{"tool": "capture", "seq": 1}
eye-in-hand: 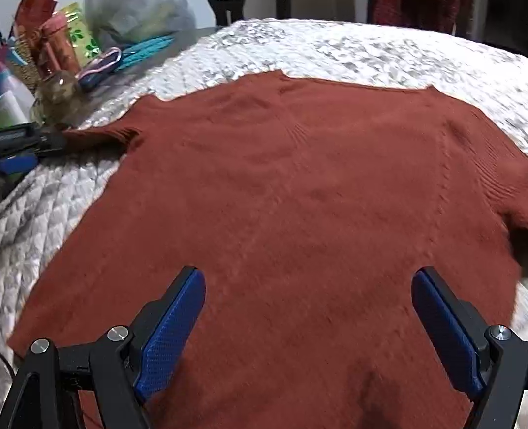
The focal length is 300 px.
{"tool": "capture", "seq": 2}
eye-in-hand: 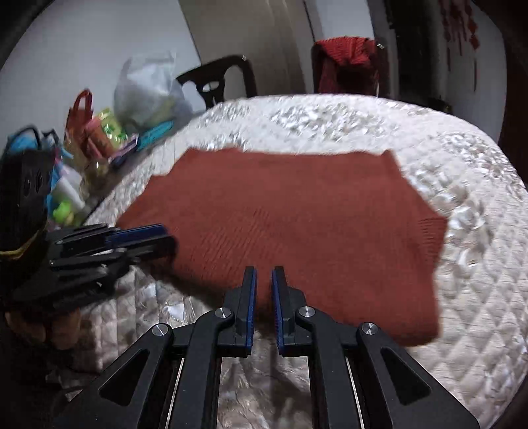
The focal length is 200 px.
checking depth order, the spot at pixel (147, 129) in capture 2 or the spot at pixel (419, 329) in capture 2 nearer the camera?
the spot at pixel (419, 329) in capture 2
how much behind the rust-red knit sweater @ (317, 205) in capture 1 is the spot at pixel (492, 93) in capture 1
7.6 cm
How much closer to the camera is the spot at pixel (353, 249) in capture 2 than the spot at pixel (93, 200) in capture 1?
14.5 cm
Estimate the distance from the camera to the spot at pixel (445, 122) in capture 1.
23.5 cm
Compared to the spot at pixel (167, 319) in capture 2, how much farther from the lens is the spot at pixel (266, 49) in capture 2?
62.3 cm
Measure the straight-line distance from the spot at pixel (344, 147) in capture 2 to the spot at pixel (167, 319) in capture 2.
29.1 cm
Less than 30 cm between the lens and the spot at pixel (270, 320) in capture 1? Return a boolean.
true
